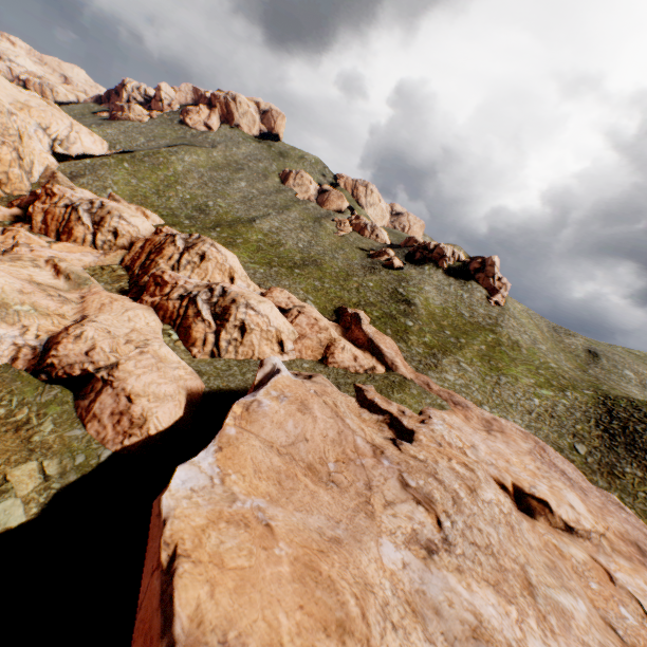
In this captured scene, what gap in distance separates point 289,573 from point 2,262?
1761 inches

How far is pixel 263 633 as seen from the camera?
9944mm

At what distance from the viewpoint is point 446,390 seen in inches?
1569

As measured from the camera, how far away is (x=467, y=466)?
22992 mm

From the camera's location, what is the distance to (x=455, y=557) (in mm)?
16384

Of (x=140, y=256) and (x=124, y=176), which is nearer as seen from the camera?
(x=140, y=256)

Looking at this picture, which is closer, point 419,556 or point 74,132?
point 419,556

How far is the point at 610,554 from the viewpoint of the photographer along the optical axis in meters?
23.7

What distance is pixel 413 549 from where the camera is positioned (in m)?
16.2

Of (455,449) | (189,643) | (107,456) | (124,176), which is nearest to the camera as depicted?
(189,643)

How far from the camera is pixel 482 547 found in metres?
18.0

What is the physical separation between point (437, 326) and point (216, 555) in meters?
50.8

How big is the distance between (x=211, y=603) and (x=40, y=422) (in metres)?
22.5

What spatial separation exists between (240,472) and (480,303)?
64387 millimetres

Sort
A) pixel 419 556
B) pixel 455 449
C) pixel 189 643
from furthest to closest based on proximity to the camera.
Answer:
pixel 455 449 > pixel 419 556 > pixel 189 643

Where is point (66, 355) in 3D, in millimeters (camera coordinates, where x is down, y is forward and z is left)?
(2622, 27931, 20932)

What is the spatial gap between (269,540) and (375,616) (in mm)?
4599

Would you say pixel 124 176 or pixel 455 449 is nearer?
pixel 455 449

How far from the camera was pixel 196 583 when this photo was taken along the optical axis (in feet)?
34.6

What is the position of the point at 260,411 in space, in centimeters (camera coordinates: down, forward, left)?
(585, 2253, 414)

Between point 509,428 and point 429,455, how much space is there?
17.9 m

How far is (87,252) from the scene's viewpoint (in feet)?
158

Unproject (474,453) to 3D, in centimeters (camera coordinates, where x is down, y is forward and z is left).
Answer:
(1103, 2865, -1288)
